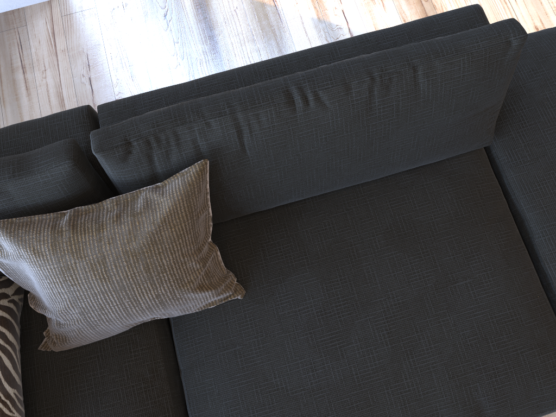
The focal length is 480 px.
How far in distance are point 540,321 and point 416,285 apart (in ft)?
1.02

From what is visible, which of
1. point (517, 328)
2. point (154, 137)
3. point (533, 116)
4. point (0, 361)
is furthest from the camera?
point (533, 116)

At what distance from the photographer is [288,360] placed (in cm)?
115

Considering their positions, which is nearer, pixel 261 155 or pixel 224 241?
pixel 261 155

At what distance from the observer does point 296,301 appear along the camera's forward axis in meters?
1.19

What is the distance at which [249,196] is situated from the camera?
3.78 feet

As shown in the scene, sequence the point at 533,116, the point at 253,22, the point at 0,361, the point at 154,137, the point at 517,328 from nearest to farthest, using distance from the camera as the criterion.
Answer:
1. the point at 154,137
2. the point at 0,361
3. the point at 517,328
4. the point at 533,116
5. the point at 253,22

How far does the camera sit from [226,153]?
104 centimetres

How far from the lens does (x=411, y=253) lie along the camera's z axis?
1215 millimetres

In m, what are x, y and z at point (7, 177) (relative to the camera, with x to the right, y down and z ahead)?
(-0.55, -0.08, 0.97)

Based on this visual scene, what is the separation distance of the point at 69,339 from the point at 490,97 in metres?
1.13

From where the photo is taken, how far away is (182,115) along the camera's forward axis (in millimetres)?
1003

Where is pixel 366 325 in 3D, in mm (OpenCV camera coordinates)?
(214, 265, 1166)

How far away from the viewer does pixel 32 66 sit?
1.84 m

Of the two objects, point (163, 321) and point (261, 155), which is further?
point (163, 321)

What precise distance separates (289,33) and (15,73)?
3.46 ft

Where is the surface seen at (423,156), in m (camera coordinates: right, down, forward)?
(0.36, -0.15, 1.20)

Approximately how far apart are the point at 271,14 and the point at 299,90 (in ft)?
3.29

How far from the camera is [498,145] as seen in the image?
1321mm

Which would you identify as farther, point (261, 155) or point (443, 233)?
point (443, 233)

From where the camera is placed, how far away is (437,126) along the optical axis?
112 centimetres

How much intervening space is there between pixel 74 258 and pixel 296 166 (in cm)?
52

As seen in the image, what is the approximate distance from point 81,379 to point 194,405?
28cm
